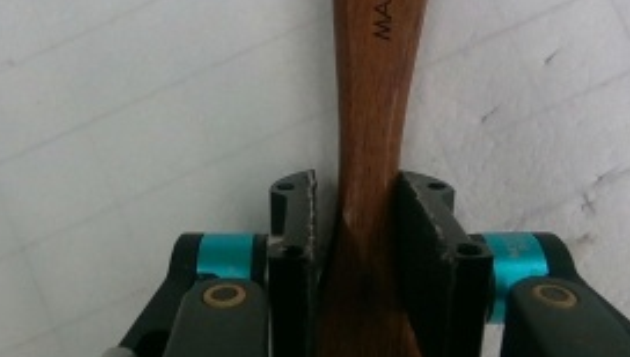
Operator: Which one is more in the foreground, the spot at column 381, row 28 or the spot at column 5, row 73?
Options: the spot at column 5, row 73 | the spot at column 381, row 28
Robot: the spot at column 381, row 28
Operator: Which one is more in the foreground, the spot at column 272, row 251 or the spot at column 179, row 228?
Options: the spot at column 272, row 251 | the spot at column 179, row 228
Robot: the spot at column 272, row 251
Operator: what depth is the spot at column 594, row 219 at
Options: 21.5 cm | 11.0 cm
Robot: 11.0 cm
